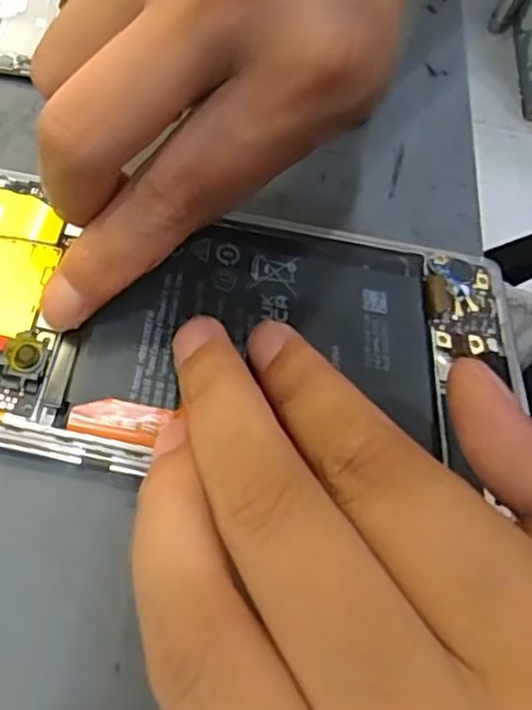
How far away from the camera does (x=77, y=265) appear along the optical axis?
0.454 feet

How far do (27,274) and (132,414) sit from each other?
0.045m

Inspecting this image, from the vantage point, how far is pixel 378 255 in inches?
7.10

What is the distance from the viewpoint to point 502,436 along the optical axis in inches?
5.53

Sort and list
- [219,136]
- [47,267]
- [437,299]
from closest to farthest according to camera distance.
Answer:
[219,136] < [47,267] < [437,299]

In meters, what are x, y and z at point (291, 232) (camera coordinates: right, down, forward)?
(0.007, -0.035, 0.177)

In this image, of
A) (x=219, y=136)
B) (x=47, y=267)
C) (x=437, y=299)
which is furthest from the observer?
(x=437, y=299)

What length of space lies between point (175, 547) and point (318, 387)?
0.135ft

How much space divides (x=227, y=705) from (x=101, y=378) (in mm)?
68

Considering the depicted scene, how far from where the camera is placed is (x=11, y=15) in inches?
7.73

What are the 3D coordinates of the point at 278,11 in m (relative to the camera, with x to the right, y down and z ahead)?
(0.003, -0.064, 0.109)

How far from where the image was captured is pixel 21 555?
141mm

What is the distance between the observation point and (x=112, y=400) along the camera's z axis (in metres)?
0.148

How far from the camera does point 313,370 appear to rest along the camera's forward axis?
0.141 metres

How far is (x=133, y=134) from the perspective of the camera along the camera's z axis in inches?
4.51

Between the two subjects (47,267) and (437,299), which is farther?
(437,299)

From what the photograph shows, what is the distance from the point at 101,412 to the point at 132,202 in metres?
0.047

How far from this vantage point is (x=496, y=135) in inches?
56.17

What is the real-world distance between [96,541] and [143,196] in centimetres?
7.2

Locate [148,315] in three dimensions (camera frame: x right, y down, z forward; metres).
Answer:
(-0.029, -0.010, 0.158)
